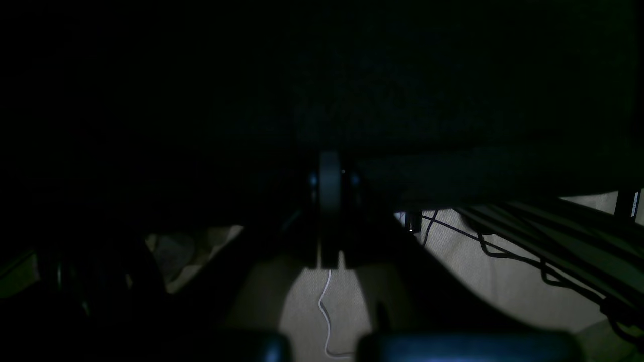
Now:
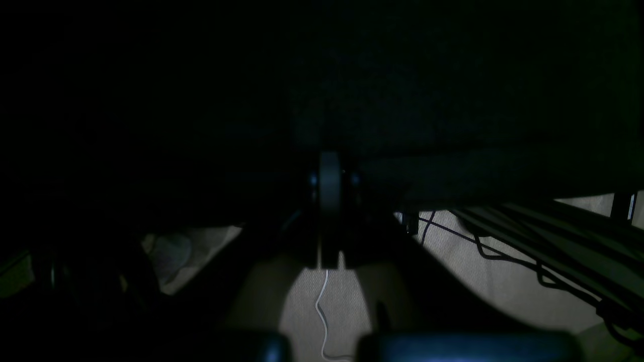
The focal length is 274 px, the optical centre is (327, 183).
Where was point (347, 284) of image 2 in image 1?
[350, 283]
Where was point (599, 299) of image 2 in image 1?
[603, 297]
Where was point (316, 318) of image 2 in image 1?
[319, 315]
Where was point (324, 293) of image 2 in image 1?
[327, 291]
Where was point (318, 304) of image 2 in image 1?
[321, 302]
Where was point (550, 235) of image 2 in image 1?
[553, 233]
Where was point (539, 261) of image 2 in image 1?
[543, 258]
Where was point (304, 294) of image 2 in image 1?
[307, 292]
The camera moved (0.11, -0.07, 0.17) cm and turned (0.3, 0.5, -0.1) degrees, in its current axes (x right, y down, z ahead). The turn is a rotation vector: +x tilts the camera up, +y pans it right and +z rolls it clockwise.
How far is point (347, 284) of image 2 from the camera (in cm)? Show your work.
Match in image 1: (350, 283)
Lens distortion: small
Without the rotation = (350, 283) rotated by (-0.3, -0.5, 0.1) degrees = (347, 285)
Parallax in y = 285 - 284 = 1 px, too small to triangulate
Depth by eye ~ 88.3 cm
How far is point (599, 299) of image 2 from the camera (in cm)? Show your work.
Match in image 1: (603, 297)
Lens distortion: too large to triangulate
Depth by eye ~ 25.2 cm
